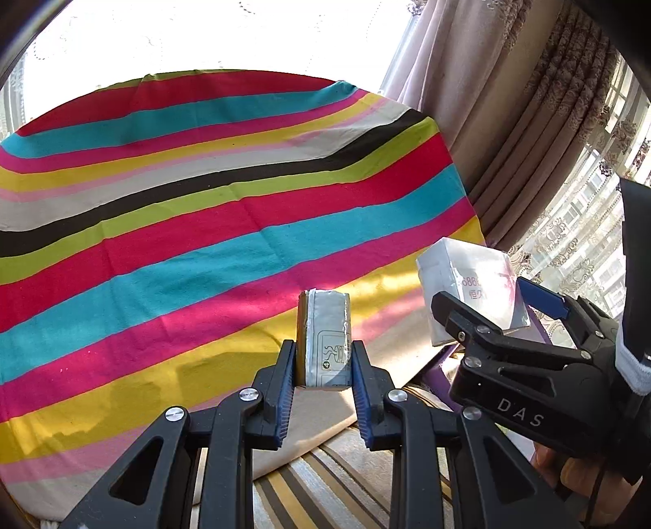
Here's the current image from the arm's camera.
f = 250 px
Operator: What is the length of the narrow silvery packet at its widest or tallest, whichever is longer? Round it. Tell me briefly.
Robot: 0.04 metres or so.
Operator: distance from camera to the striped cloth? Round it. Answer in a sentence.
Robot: I'd estimate 0.27 metres.
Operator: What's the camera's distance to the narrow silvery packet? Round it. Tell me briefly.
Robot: Depth: 0.11 metres.
